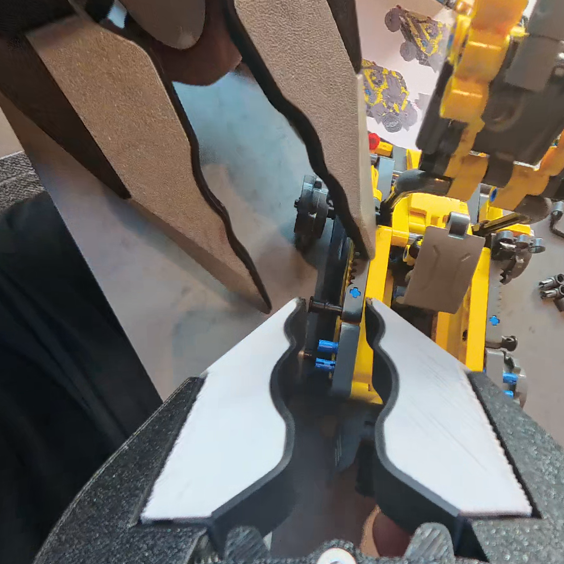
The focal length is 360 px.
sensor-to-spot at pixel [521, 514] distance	5.2 centimetres
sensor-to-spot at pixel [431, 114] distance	9.9 centimetres
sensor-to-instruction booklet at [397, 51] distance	26.7 centimetres
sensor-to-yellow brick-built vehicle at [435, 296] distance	14.2 centimetres
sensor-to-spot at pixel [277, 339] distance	11.0 centimetres
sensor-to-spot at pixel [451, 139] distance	9.9 centimetres
